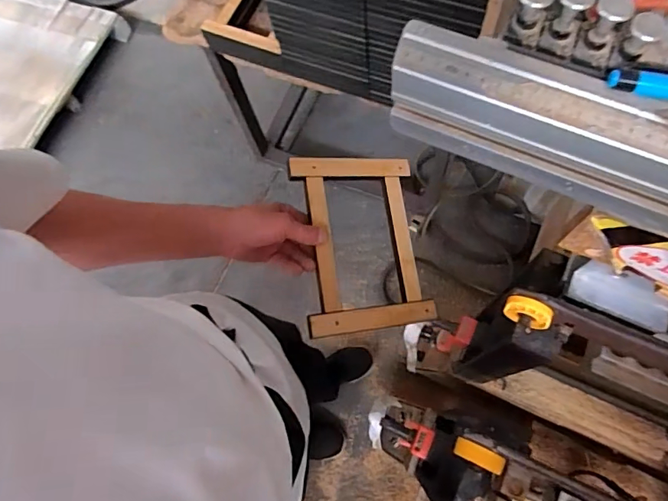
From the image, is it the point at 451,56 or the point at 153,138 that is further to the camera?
the point at 153,138

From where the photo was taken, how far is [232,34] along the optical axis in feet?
3.245

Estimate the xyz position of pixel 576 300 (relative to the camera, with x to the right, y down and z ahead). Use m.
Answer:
(0.257, 0.053, 0.479)

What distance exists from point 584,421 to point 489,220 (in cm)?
90.0

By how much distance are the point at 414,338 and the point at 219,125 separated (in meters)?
1.335

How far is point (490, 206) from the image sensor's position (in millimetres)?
1639

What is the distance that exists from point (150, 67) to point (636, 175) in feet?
7.184

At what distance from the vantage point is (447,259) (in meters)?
1.626

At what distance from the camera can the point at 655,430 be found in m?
0.839

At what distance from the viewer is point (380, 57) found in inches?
33.13

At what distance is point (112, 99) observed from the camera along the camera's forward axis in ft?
6.885

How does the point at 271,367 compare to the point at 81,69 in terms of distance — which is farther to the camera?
the point at 81,69

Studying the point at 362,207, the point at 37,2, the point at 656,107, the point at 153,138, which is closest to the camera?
the point at 656,107

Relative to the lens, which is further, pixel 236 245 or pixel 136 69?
pixel 136 69

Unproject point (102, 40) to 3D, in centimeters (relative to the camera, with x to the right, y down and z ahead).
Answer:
(-102.0, -93.4, 211.0)

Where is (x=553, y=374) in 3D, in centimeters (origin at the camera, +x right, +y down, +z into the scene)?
(42.6, 24.0, 88.1)

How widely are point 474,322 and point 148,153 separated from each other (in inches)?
67.89

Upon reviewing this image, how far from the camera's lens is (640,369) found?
0.568 meters

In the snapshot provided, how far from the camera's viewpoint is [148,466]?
23.5 centimetres

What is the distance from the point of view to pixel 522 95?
0.903ft

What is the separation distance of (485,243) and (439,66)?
4.528 feet

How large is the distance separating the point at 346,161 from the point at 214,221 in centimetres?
20.6

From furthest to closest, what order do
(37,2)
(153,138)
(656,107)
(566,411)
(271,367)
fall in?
(37,2), (153,138), (566,411), (271,367), (656,107)
